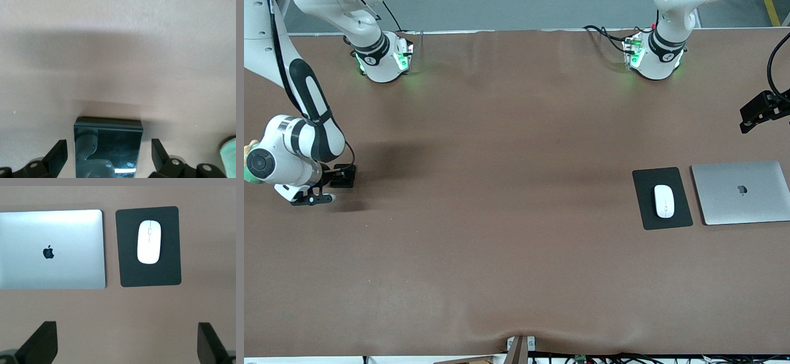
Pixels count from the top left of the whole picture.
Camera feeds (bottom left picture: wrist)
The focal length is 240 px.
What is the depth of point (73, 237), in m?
0.637
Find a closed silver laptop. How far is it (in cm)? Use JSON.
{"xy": [48, 250], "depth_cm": 64.5}
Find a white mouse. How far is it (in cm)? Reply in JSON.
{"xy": [149, 242], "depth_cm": 62.0}
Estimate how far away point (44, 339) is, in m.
0.134
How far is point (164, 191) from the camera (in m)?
0.619
